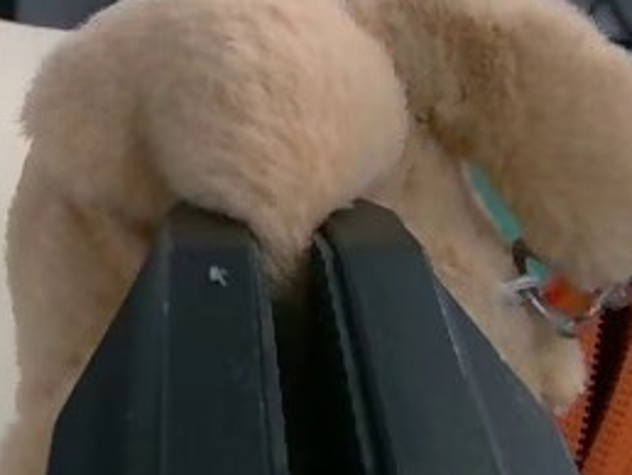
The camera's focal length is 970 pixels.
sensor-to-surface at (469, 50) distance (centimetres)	11.2
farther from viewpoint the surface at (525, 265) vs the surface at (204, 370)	surface at (525, 265)
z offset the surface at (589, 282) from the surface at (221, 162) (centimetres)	3.1
